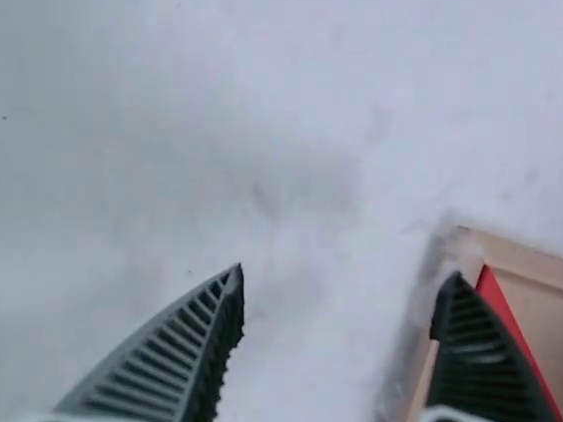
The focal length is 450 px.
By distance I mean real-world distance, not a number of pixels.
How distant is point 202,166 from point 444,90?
0.280 feet

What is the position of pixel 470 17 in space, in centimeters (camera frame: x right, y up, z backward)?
(6.3, 6.5, -15.2)

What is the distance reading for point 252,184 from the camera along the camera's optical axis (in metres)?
0.148

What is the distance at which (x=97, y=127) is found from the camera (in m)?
0.142

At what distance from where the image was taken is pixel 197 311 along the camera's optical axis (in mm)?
108

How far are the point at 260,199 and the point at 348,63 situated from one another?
0.176 feet

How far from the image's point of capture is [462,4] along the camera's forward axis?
0.152 metres

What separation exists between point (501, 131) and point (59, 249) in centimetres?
15.2

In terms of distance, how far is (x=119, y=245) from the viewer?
145mm

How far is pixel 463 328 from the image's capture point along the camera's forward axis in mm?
102

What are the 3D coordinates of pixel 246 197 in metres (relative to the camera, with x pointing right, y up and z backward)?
(-0.012, 0.005, -0.148)

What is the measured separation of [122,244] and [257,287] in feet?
0.152

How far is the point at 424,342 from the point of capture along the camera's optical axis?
0.151 metres

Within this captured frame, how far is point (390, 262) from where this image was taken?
0.155m

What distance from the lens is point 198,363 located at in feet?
0.301

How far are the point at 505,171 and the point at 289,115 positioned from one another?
0.077 m

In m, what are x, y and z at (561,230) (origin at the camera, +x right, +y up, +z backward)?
(0.097, -0.007, -0.160)

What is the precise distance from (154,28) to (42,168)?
0.187 feet
